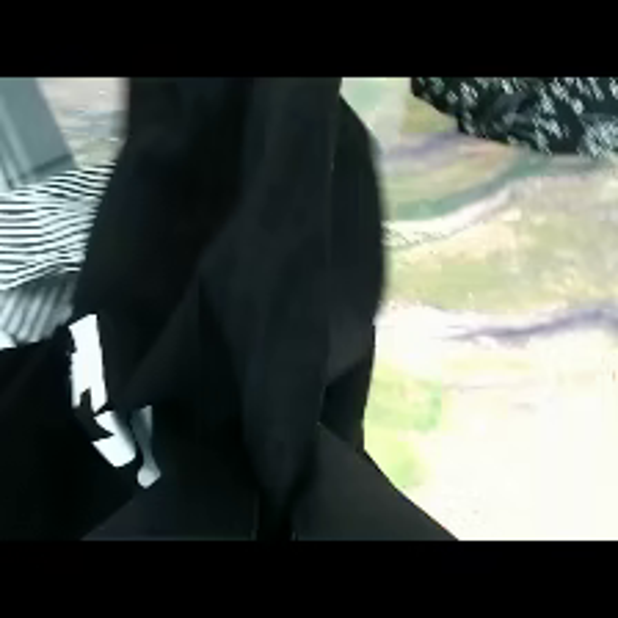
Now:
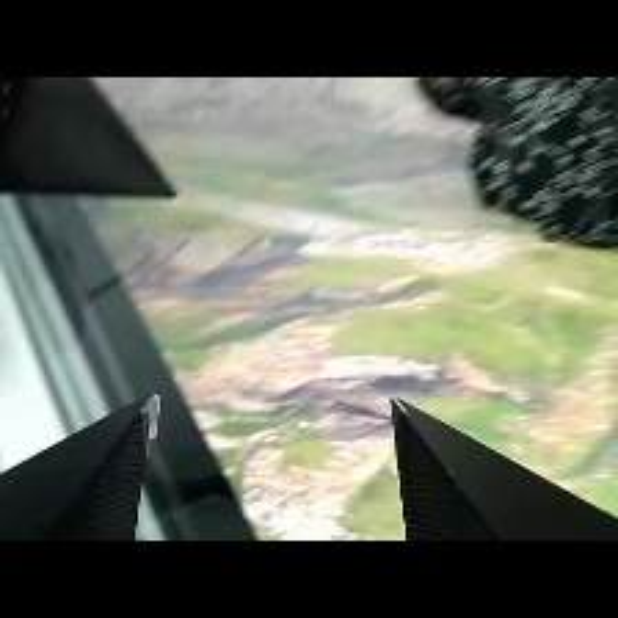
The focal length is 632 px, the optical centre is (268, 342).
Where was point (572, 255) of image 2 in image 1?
[473, 150]
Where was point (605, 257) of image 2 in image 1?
[499, 155]
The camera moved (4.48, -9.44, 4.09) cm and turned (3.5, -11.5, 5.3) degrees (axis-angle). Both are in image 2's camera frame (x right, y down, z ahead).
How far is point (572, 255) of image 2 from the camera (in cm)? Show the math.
Match in image 1: (473, 150)
Lens distortion: small
Corrected for the turn = (473, 150) rotated by (-3.5, 11.5, -5.3) degrees = (600, 151)
Shift in y = 151 − 255 = -104 px
Pixels from centre = 151 − 342 = -191 px
Depth = (focal length × move down − pixels from centre × move ahead) / shift = (632 × (-9.44) − (-191) × 4.09) / (-104) = (-5966.08 − (-781.19)) / (-104) = -5184.89 / (-104) = 49.9 cm
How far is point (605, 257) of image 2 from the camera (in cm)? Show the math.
Match in image 1: (499, 155)
Lens distortion: small
Corrected for the turn = (499, 155) rotated by (-3.5, 11.5, -5.3) degrees = (631, 152)
Shift in y = 152 − 257 = -105 px
Pixels from centre = 152 − 342 = -190 px
Depth = (focal length × move down − pixels from centre × move ahead) / shift = (632 × (-9.44) − (-190) × 4.09) / (-105) = (-5966.08 − (-777.1)) / (-105) = -5188.98 / (-105) = 49.4 cm
